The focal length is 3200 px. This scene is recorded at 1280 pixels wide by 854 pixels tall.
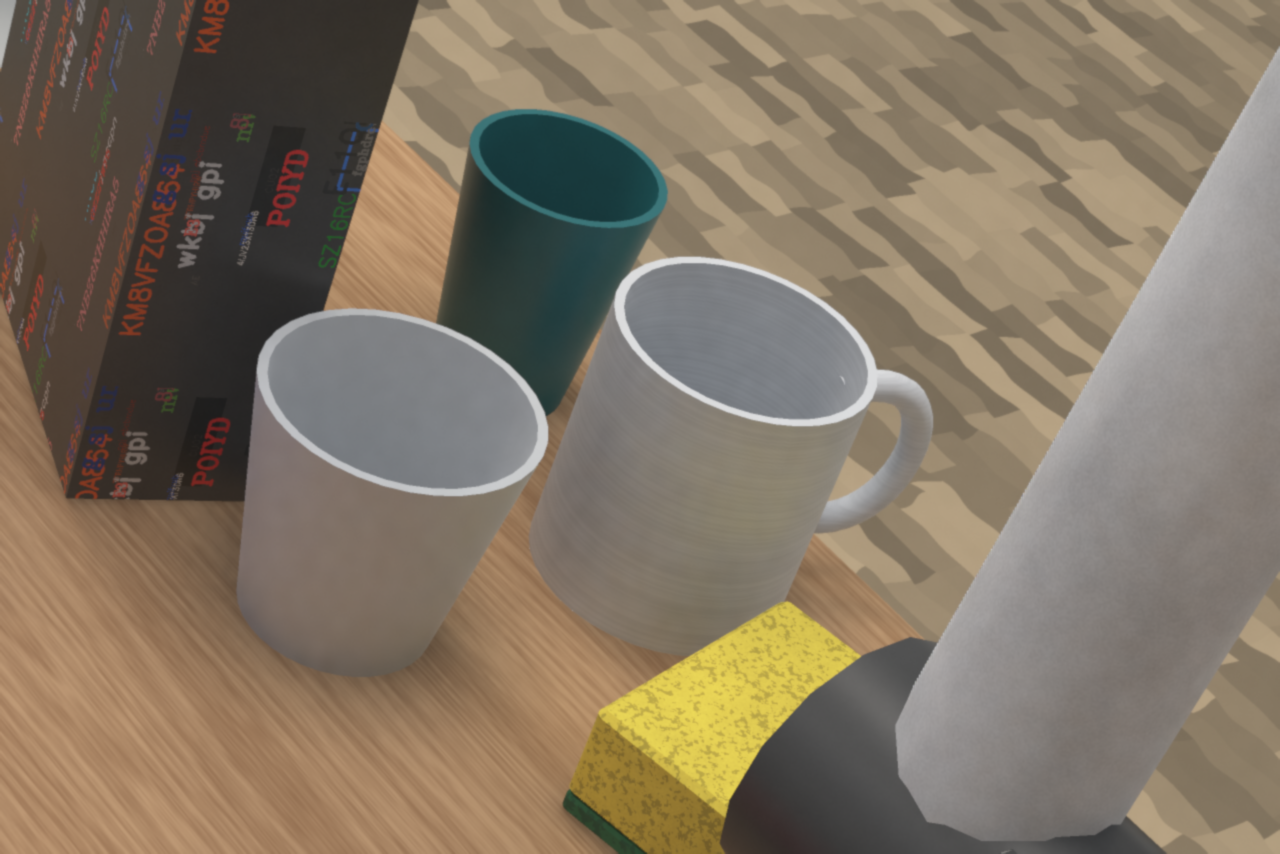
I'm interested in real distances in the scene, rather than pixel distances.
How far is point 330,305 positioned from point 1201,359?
450 mm

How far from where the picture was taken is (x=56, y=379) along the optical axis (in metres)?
0.95

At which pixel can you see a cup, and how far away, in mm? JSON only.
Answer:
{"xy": [355, 533], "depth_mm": 876}

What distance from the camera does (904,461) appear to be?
100.6 cm

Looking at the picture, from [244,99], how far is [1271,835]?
1868 millimetres

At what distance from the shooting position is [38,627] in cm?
89.4

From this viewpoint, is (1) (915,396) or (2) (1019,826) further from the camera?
(1) (915,396)

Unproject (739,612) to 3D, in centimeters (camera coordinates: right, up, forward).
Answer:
(3.0, -5.6, 96.9)

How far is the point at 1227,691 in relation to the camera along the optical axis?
8.942 feet

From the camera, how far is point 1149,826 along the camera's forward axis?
2.54 metres

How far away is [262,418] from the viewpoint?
34.66 inches

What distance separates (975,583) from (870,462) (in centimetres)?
210.9

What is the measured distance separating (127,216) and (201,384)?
6.1 centimetres

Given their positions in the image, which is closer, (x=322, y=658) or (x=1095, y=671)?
(x=1095, y=671)

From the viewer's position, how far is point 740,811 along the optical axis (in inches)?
29.91

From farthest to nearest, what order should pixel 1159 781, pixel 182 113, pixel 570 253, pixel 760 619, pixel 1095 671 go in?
pixel 1159 781
pixel 570 253
pixel 760 619
pixel 182 113
pixel 1095 671

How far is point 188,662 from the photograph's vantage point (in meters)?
0.90

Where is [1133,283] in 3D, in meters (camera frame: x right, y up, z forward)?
(0.501, 0.146, 3.247)
